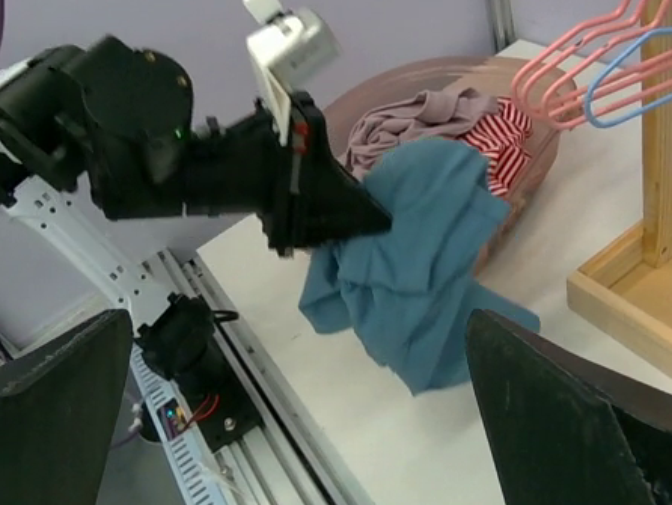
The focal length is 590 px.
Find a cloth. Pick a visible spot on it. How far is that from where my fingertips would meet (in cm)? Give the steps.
Where the fingertips would meet: pixel (297, 320), depth ≈ 14.9 cm
Cloth: pixel (400, 285), depth ≈ 42.8 cm
Forward = object depth - fingertip depth = 42.8 - 14.9 = 27.9 cm
Right of the fingertips ≈ 7.1 cm
Down from the fingertips ≈ 1.1 cm
Straight-line distance = √(forward² + right² + down²) = √(27.9² + 7.1² + 1.1²) = 28.8 cm
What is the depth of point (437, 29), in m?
1.038
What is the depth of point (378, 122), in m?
0.804
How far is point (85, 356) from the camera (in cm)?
11.8
